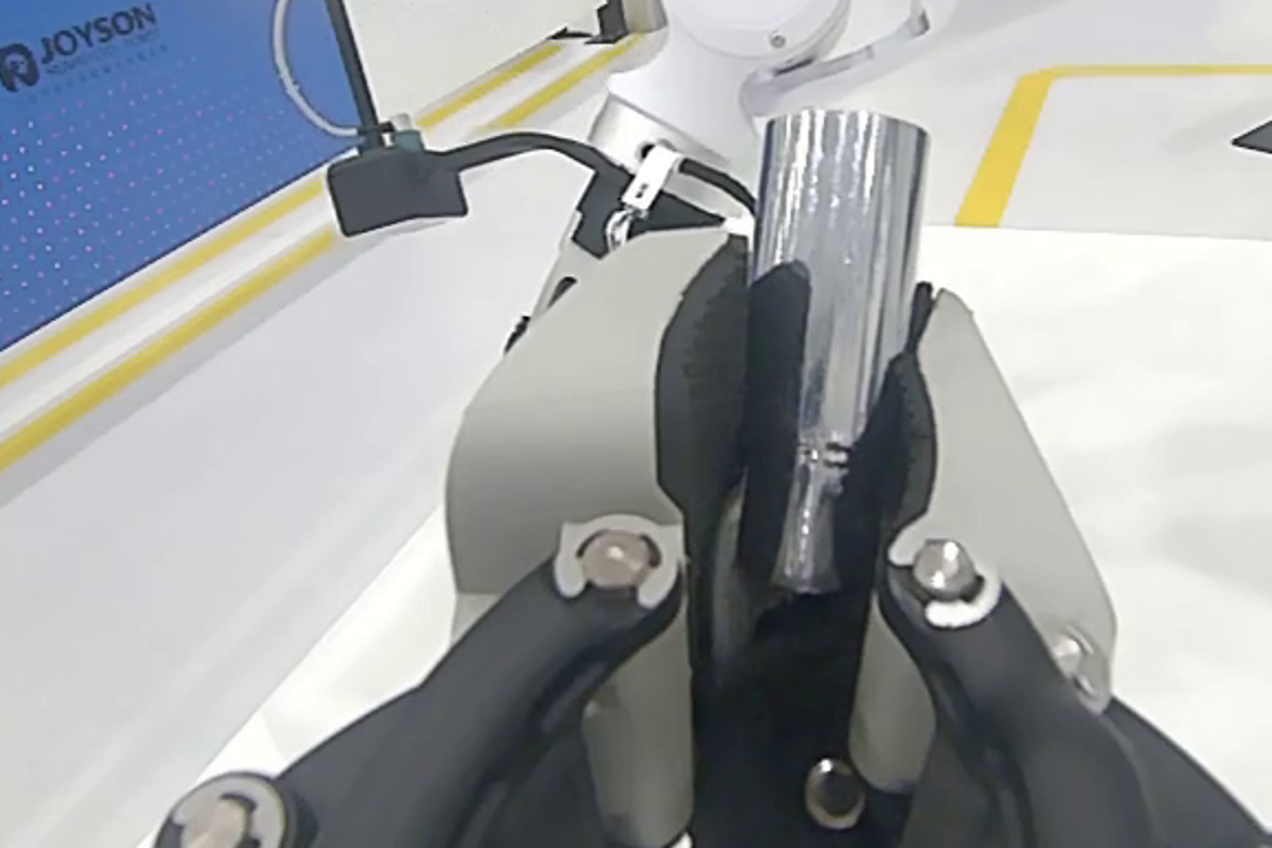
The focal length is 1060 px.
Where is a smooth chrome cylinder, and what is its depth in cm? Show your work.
Location: (838, 201)
Edges: (806, 592), (847, 111)
Apparent span = sqrt((847 - 806)^2 + (592 - 111)^2) = 483 px
Real span ≈ 5.4 cm
Distance = focal length * real span / apparent span = 1060 * 5.4 / 483 = 11.9 cm
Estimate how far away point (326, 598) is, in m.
1.491
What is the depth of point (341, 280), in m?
2.499
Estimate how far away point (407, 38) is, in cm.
313.2
